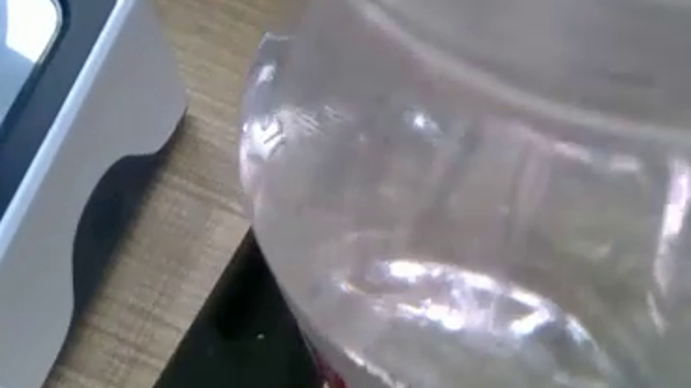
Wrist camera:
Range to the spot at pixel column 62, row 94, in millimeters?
144 millimeters

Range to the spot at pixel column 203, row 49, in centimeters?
22.7 centimeters

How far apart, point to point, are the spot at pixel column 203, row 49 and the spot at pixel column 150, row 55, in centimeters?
5.5 centimeters

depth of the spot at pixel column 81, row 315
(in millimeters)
183 millimeters

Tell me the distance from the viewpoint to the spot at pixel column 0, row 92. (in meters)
0.141 meters

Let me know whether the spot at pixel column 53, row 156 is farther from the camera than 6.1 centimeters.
yes

